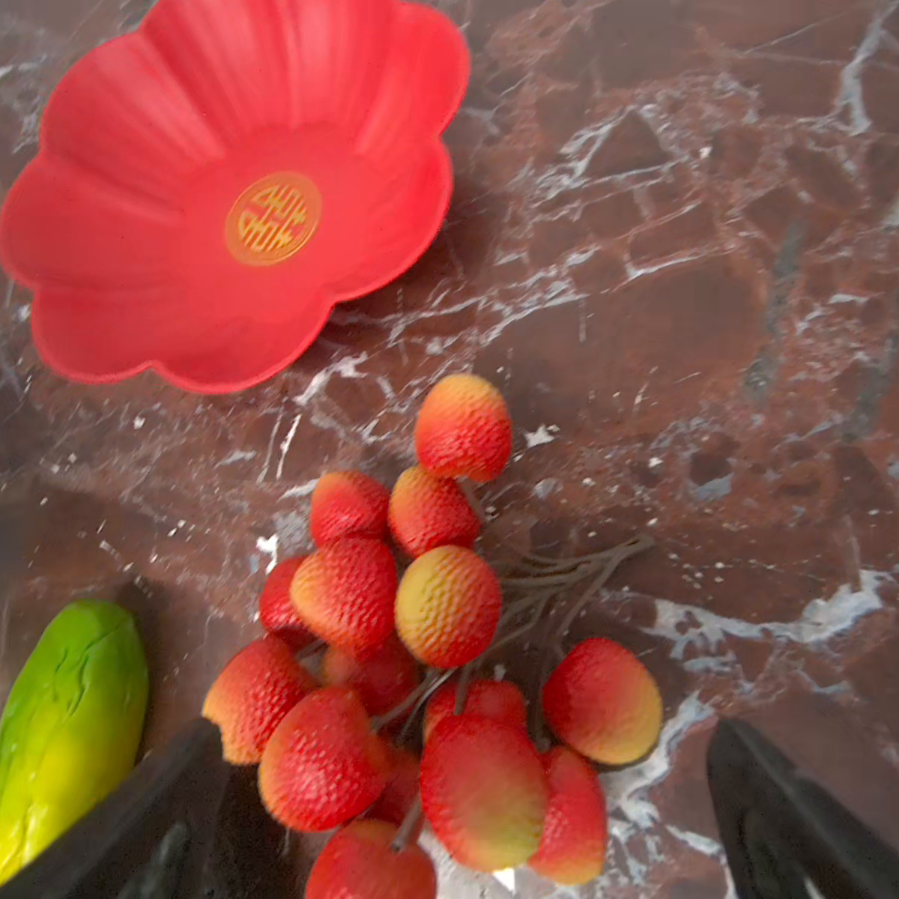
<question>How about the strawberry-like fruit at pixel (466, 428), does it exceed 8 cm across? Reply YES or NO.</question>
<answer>NO.</answer>
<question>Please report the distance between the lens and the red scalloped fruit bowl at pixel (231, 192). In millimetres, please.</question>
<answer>The distance from the camera to the red scalloped fruit bowl at pixel (231, 192) is 309 mm.</answer>
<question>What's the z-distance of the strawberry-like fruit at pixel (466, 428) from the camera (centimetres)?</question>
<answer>Relative to the camera, the strawberry-like fruit at pixel (466, 428) sits at a depth of 18.2 cm.</answer>
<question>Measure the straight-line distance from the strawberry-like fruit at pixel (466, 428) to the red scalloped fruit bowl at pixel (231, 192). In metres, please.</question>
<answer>Going straight from the strawberry-like fruit at pixel (466, 428) to the red scalloped fruit bowl at pixel (231, 192) covers 0.236 m.</answer>
